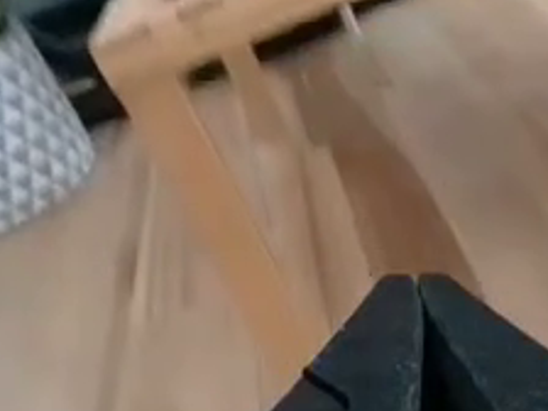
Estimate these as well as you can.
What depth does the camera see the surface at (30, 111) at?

59.1 cm

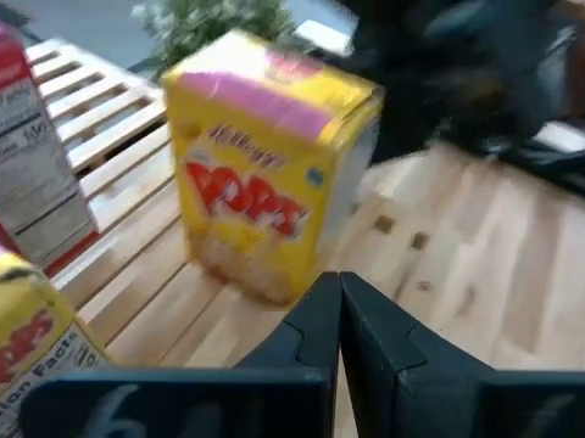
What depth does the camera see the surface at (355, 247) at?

25.4 cm

